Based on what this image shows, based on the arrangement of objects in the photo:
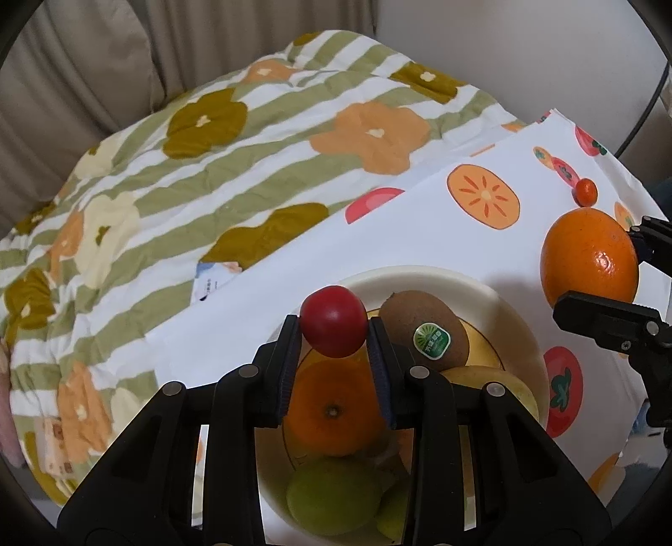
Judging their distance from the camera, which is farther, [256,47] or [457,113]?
[256,47]

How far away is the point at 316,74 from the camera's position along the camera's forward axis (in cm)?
64.5

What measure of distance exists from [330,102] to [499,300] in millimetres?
605

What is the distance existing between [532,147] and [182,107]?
2.802ft

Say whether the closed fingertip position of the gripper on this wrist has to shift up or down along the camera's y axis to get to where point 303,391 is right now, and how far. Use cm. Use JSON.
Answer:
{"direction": "down", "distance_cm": 3.3}

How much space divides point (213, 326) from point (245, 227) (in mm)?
301

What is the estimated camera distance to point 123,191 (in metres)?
0.490

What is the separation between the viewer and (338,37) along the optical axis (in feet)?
2.241

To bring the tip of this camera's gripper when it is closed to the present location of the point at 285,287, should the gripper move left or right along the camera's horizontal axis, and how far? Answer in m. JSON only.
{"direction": "left", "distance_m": 0.037}

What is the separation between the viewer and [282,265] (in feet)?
0.693

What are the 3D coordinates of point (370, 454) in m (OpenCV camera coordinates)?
(0.024, 0.127, 0.130)

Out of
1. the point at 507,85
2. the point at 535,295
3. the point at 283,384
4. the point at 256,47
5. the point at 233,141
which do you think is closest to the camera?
the point at 283,384

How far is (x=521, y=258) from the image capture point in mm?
193

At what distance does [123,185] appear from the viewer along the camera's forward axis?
49.7 centimetres

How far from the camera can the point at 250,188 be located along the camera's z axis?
1.591 feet

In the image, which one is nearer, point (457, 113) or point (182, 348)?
point (182, 348)

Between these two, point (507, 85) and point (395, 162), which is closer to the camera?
point (395, 162)

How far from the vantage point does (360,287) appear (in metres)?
0.158

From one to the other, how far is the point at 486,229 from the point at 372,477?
0.713 ft

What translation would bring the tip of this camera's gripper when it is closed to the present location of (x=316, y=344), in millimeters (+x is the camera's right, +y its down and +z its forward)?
(-7, 3, -22)

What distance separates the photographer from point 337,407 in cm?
11.0

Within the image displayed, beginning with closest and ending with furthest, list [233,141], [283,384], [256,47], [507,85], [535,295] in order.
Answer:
[283,384], [535,295], [233,141], [507,85], [256,47]

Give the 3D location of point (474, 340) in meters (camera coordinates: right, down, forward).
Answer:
(0.101, 0.060, 0.159)

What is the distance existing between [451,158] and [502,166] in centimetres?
6.7

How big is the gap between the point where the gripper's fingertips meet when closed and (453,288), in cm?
8.5

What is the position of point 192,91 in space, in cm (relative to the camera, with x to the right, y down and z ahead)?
(-53.9, -63.2, 72.7)

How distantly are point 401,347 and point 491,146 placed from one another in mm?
306
